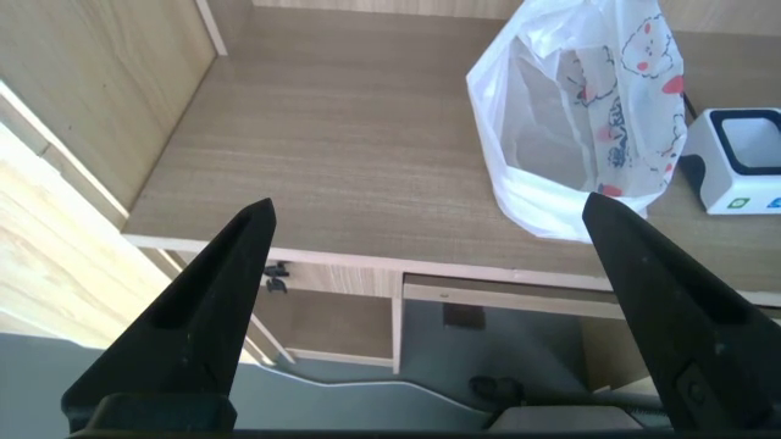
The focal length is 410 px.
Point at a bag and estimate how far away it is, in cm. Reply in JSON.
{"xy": [576, 74], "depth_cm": 56.0}
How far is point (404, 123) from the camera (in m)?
0.525
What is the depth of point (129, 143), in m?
0.443
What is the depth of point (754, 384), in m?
0.070
